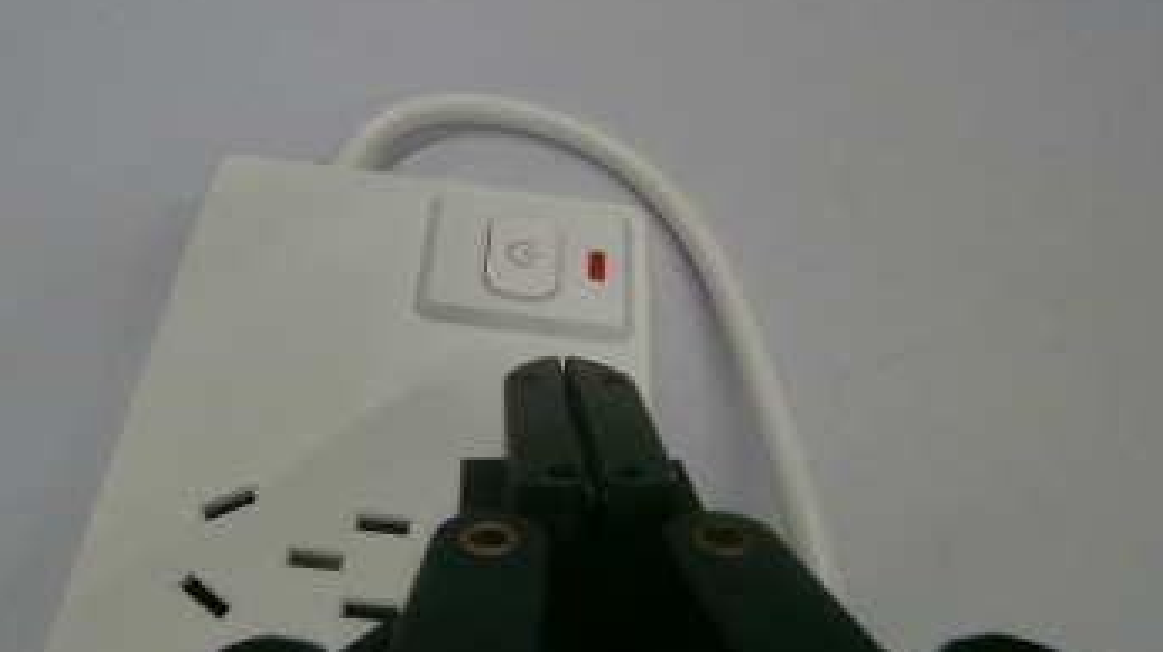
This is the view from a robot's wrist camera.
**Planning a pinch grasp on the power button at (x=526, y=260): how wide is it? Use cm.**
1.4 cm

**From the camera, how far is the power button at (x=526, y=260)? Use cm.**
13.3 cm

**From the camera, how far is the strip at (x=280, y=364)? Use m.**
0.121 m

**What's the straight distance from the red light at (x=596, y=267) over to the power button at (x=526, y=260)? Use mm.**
13 mm

